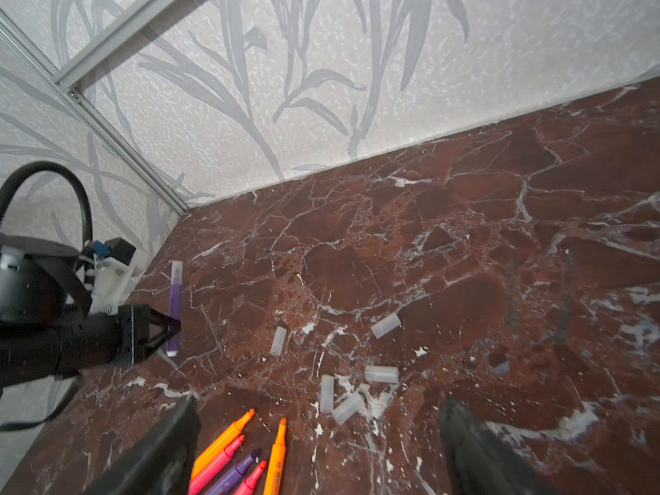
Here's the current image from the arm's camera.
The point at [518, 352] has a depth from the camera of 0.29 metres.
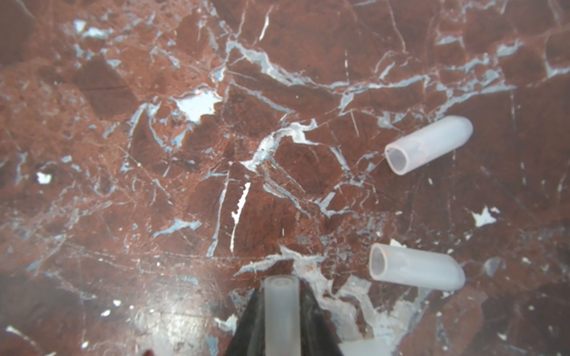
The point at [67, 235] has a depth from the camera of 0.09 metres.
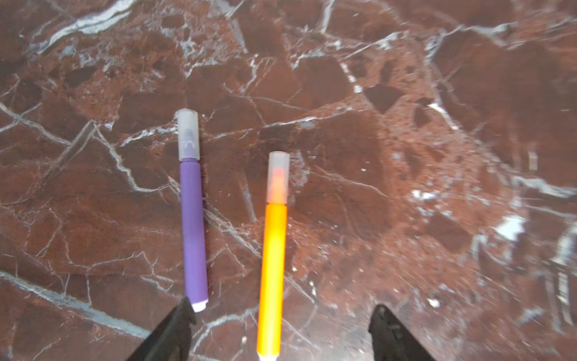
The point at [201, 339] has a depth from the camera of 0.19 metres.
